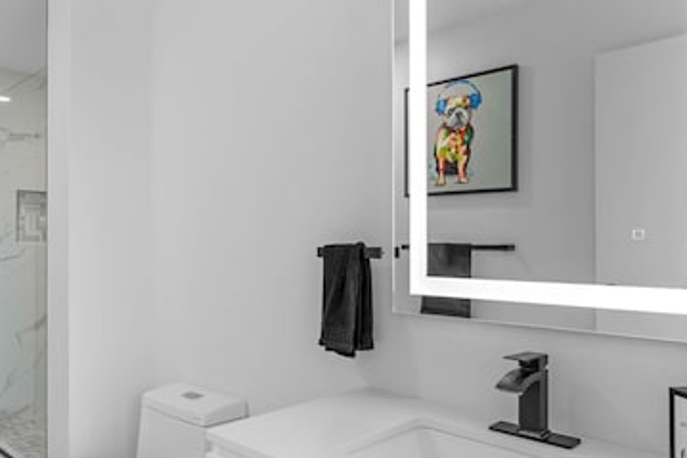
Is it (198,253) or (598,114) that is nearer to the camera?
(598,114)

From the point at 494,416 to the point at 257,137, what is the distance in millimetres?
1106

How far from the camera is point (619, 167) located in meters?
1.36

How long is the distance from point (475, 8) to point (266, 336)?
3.81 ft

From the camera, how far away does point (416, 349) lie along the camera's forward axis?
1.69 meters

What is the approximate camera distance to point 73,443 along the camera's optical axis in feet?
7.17

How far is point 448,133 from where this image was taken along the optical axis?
1610 millimetres

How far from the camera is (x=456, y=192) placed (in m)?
1.62

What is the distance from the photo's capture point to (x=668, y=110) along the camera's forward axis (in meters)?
1.29

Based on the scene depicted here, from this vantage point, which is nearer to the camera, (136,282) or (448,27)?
(448,27)

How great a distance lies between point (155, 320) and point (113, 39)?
3.71 ft

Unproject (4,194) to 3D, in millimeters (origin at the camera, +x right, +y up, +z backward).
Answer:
(-1952, 194, -3364)

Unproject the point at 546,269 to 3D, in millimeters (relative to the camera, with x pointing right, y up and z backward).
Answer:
(430, -84, -1471)

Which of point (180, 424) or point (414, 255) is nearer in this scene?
point (414, 255)

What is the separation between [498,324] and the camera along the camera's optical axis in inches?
60.2

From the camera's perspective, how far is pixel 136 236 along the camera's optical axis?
7.96ft

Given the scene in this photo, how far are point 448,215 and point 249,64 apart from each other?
908 millimetres

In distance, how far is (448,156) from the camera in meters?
1.62

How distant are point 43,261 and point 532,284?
2.38 metres

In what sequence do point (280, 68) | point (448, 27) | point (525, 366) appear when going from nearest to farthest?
1. point (525, 366)
2. point (448, 27)
3. point (280, 68)

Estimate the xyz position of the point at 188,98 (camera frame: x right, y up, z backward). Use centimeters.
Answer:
(-59, 50, -231)

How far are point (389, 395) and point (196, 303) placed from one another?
35.1 inches

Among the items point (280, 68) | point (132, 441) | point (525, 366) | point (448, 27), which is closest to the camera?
point (525, 366)
